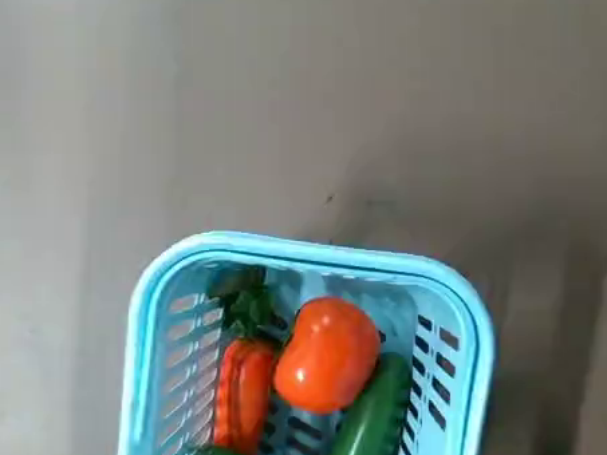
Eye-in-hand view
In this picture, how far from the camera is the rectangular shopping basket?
~27.5 centimetres

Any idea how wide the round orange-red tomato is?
~6.5 centimetres

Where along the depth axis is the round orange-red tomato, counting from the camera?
~35.8 centimetres

